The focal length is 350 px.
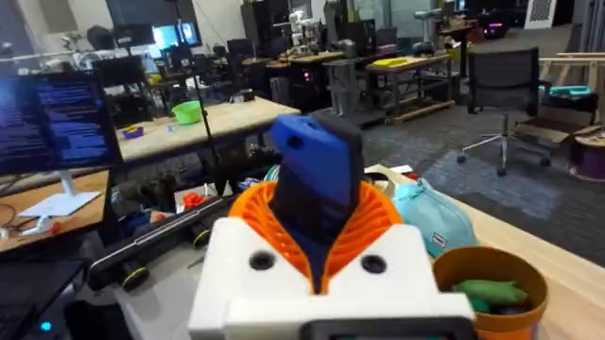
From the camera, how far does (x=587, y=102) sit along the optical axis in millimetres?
2106

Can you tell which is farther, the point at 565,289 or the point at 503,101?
the point at 503,101

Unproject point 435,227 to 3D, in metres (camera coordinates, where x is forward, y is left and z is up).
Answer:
(0.579, -0.215, -0.104)

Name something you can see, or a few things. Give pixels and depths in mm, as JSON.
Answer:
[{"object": "vegetable", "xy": [487, 287], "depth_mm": 456}]

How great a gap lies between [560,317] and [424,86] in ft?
11.452

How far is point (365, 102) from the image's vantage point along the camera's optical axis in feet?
12.513

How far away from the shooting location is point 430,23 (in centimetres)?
342.9

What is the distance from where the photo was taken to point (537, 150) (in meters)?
2.338

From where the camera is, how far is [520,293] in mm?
443

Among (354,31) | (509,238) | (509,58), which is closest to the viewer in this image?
(509,238)

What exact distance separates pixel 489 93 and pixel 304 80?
202.5cm

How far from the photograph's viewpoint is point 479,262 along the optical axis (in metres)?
0.481

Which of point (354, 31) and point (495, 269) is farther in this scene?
point (354, 31)

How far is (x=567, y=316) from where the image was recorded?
0.479m

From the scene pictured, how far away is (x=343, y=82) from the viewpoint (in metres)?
3.548

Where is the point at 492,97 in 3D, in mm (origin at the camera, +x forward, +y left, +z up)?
(2134, -1151, 417)

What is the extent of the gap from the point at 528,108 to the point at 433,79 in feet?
5.688

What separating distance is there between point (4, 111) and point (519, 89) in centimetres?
232.5
